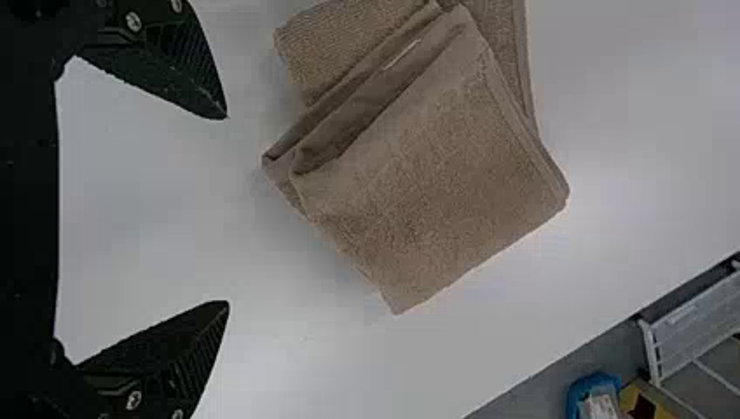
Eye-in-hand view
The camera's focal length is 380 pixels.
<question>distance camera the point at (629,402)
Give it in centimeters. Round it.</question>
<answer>183 centimeters</answer>
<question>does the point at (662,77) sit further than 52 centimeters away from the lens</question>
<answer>No</answer>
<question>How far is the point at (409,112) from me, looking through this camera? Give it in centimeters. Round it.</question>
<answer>25 centimeters</answer>
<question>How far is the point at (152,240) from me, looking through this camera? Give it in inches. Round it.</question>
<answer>11 inches</answer>
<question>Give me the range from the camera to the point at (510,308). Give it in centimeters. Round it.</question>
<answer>38 centimeters</answer>
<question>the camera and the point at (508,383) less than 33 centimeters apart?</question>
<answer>No</answer>
